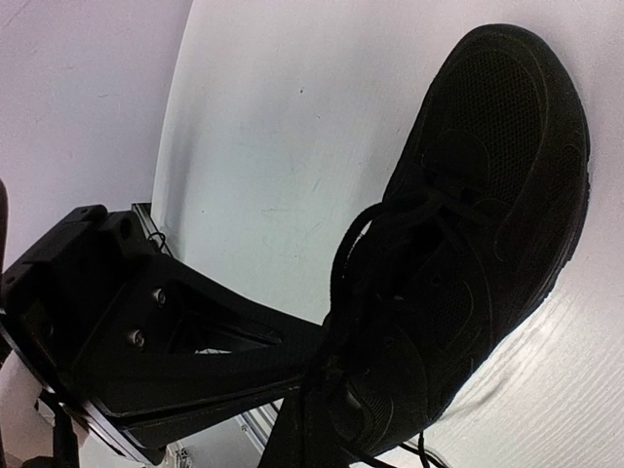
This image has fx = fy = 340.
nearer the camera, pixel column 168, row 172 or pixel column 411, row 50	pixel column 411, row 50
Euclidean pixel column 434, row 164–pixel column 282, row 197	20.1 centimetres
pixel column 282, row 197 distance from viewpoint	31.7 centimetres
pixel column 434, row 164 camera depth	13.1 centimetres
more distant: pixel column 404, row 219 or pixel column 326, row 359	pixel column 404, row 219
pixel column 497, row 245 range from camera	12.0 centimetres
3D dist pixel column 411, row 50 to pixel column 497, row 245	15.4 centimetres
